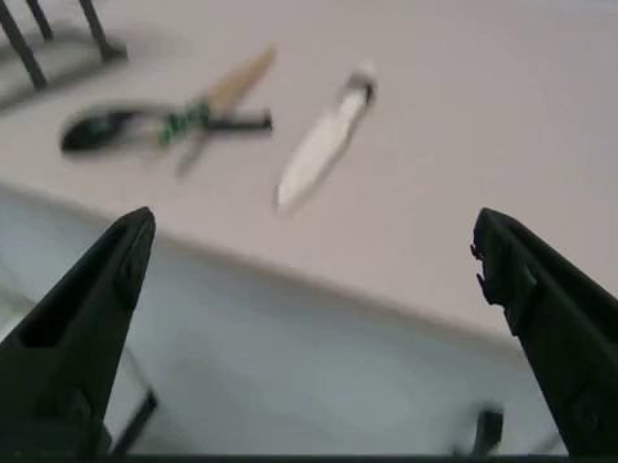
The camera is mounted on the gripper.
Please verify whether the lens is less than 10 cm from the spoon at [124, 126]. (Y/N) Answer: N
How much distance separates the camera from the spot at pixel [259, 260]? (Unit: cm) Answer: 24.3 cm
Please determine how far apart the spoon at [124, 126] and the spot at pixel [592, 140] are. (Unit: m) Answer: 0.368 m
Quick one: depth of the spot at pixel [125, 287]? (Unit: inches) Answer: 3.9 in
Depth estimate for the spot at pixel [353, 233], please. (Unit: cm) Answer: 25.7 cm
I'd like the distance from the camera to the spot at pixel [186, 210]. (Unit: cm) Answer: 26.9 cm
